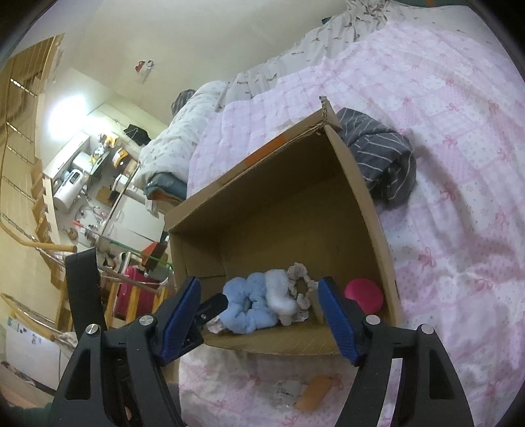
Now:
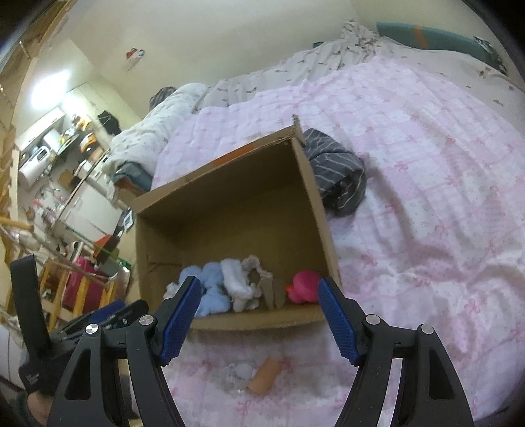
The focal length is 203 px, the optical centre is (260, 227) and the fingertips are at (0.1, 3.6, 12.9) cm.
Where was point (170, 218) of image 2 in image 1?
[208, 228]
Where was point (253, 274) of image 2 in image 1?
[300, 284]
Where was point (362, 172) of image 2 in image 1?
[410, 154]
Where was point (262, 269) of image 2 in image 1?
[309, 278]
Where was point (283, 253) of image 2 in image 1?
[333, 258]
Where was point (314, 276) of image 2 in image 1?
[369, 285]
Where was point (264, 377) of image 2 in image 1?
[313, 394]
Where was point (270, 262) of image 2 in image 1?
[321, 269]
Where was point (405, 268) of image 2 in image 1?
[465, 266]
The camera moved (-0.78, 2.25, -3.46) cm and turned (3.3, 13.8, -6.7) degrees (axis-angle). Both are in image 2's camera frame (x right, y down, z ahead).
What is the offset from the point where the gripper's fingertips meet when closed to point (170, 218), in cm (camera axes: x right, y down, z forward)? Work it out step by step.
Match in image 1: (208, 228)
Lens distortion: too large to triangulate
Depth by eye: about 33.4 cm
Right of the camera: about -16.0 cm
Down from the camera: about -1.7 cm
Offset = (right, down, depth) - fingertips = (-16.0, -1.7, 33.4) - (0.1, 3.6, 12.9) = (-16.1, -5.3, 20.5) cm
Between the fingers? no
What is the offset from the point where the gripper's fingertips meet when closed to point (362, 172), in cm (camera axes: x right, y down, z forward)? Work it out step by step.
Match in image 1: (410, 154)
Lens distortion: too large to triangulate
Depth by eye: about 25.7 cm
Right of the camera: about 14.6 cm
Down from the camera: about -7.9 cm
Offset = (right, down, depth) - fingertips = (14.6, -7.9, 25.7) - (0.1, 3.6, 12.9) = (14.5, -11.5, 12.8) cm
Between the fingers? no
